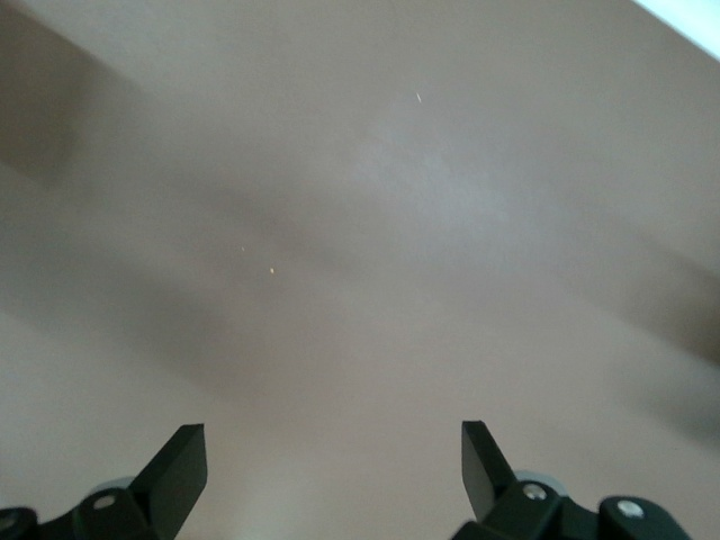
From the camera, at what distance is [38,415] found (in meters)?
0.606

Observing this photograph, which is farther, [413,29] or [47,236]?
[47,236]

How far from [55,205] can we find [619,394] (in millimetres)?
777

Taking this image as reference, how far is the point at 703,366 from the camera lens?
1.870 feet

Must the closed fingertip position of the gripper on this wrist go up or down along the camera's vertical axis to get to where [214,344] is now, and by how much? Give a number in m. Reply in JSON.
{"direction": "down", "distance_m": 0.038}

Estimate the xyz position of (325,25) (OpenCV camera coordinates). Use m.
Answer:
(-0.043, -0.285, 0.499)

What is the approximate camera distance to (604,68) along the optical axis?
1.645 ft

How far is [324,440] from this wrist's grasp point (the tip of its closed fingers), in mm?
476

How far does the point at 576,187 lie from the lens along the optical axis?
0.529m

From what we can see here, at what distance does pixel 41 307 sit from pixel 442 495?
0.608 meters

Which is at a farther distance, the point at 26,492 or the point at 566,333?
the point at 26,492

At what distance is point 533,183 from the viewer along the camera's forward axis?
0.530 m

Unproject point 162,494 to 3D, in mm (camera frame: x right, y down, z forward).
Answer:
(-54, 61, 117)

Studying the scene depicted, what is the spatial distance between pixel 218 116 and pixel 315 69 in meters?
0.129

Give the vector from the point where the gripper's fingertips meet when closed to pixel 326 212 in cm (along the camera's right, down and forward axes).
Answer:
(-3.4, -13.4, 37.8)

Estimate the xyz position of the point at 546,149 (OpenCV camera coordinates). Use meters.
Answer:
(0.221, -0.148, 0.521)

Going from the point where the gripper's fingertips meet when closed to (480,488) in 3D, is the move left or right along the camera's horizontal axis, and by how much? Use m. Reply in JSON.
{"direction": "right", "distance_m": 0.045}

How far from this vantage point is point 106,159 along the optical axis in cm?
53.5

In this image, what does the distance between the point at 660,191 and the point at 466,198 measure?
23.8 cm

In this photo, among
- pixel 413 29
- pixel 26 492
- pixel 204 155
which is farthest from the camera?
pixel 26 492

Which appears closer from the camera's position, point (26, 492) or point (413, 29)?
point (413, 29)

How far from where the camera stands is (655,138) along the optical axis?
1.692 feet

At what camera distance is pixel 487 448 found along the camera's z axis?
0.127 meters

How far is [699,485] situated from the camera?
604 millimetres

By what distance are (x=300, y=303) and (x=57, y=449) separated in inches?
16.46

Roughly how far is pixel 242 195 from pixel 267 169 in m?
0.045

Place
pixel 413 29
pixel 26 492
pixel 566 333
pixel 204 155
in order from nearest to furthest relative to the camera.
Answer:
pixel 413 29 < pixel 204 155 < pixel 566 333 < pixel 26 492
